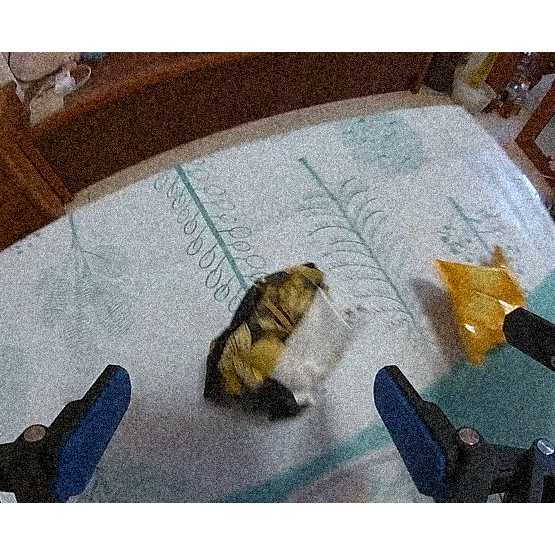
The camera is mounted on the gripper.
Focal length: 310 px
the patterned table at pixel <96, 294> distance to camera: 16.9cm
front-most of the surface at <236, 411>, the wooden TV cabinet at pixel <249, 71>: the surface at <236, 411>
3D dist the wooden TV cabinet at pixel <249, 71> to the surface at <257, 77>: 4.3cm
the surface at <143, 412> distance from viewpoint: 14.7cm
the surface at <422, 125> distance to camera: 25.4cm
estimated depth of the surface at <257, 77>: 92.0cm
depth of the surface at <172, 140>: 100.0cm
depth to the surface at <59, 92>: 68.9cm
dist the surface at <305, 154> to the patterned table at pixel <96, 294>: 17.6cm
